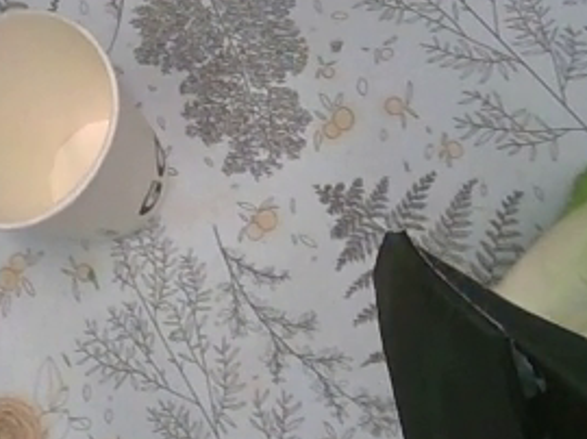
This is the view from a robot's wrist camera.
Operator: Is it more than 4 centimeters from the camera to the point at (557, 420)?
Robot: yes
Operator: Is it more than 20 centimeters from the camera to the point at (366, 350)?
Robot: yes
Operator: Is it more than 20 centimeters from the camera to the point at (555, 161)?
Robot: yes
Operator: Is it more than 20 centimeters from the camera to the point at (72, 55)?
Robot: yes
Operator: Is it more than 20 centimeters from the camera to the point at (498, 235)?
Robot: yes
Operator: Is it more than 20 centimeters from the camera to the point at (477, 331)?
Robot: no
